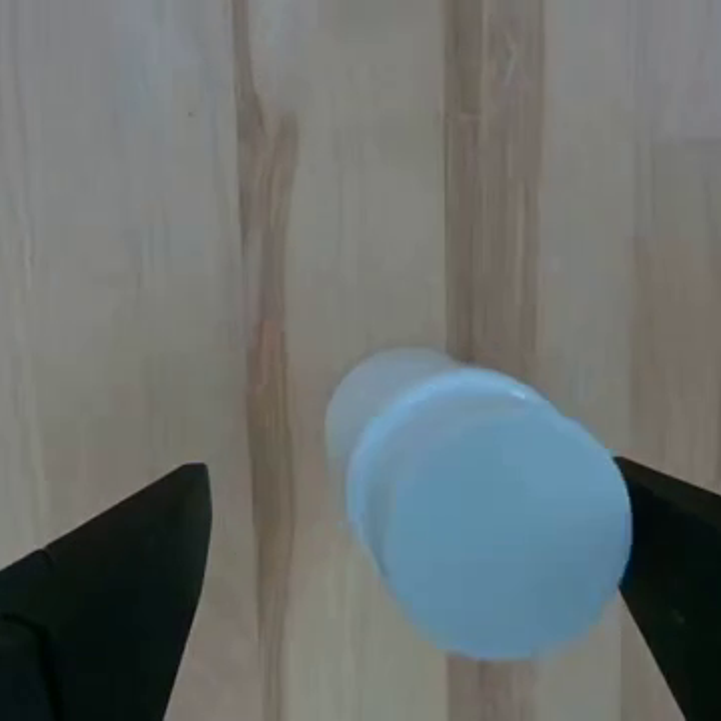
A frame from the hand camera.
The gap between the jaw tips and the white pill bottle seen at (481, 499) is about 0.024m.
